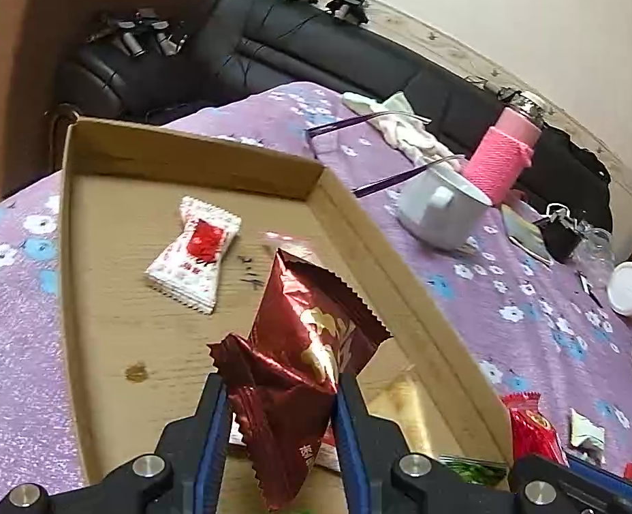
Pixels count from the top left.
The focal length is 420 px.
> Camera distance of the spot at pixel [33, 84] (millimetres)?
971 millimetres
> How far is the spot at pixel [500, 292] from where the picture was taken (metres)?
0.393 metres
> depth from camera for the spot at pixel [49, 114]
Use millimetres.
1115 millimetres
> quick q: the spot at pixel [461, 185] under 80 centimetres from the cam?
yes
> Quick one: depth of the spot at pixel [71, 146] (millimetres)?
218 millimetres
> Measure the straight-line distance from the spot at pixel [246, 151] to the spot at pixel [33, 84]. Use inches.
44.4 inches
